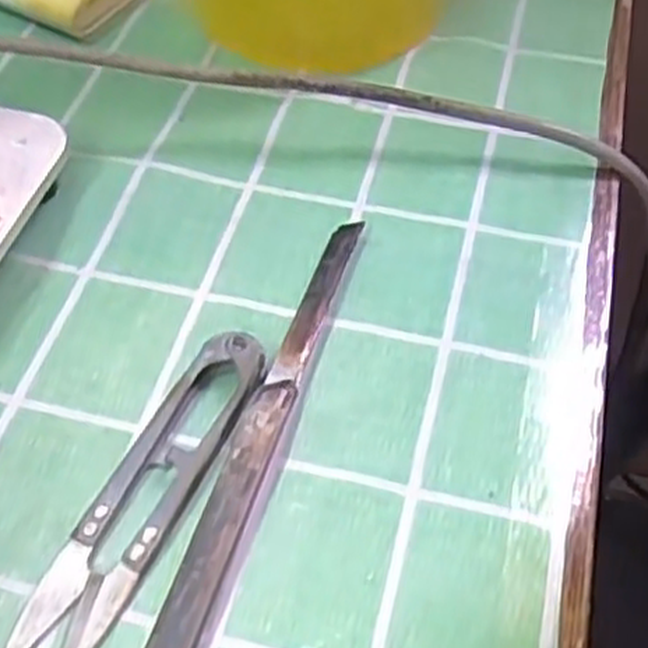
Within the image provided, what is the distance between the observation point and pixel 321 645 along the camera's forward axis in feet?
0.72

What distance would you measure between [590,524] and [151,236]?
0.16 m

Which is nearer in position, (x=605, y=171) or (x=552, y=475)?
(x=552, y=475)

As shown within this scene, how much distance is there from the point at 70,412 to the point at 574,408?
14.2cm

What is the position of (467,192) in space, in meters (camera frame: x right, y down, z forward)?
(0.048, -0.045, 0.303)

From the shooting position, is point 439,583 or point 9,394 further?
point 9,394

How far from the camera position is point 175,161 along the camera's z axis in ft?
1.04

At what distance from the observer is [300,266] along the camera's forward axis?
0.940 feet

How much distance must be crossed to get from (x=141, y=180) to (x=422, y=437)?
0.13m

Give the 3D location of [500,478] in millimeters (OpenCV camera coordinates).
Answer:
(47, 41, 244)

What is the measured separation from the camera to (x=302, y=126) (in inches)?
12.70

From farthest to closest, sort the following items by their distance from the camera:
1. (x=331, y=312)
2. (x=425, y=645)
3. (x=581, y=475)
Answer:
1. (x=331, y=312)
2. (x=581, y=475)
3. (x=425, y=645)

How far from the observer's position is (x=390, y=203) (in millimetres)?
303

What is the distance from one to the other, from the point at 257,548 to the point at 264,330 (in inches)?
2.67

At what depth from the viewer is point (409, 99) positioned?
30.5 cm

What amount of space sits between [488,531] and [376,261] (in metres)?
0.09

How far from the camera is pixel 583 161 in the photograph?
1.009ft

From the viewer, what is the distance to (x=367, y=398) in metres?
0.26

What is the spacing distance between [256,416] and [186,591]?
0.05 meters

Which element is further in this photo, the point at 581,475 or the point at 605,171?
the point at 605,171

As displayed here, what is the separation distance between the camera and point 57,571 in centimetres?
23.0

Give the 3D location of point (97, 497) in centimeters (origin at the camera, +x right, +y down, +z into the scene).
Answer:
(-5.9, 4.5, 24.2)

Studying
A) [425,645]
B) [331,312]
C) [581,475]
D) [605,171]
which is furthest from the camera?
[605,171]
